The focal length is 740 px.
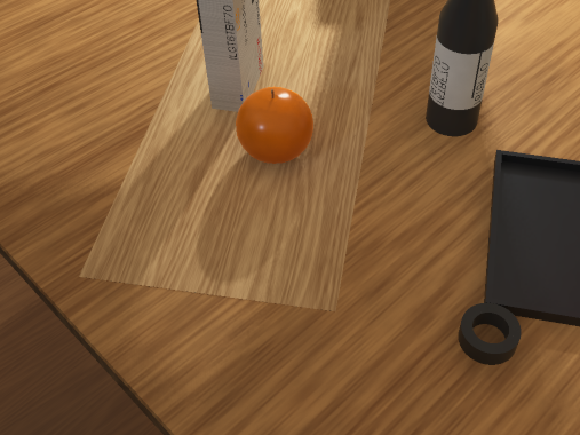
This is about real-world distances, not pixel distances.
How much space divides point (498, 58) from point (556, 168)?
200 mm

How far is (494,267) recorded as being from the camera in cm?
71.4

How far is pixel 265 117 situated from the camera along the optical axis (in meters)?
0.763

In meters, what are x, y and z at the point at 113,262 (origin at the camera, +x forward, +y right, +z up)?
(0.737, -0.173, -0.044)

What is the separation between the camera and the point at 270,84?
2.984ft

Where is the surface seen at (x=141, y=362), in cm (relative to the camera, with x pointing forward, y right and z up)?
(66.4, -13.1, -12.8)

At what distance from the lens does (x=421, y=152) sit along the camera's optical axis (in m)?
0.824

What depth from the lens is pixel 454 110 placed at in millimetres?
810

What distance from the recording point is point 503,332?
0.666m

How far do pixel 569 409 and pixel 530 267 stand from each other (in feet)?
0.479

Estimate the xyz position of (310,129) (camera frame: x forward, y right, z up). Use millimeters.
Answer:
(788, 22, 93)

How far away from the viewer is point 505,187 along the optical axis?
782mm

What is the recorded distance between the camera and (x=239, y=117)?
0.784 meters

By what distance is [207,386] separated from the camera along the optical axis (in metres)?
0.646

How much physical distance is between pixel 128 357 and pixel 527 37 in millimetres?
648
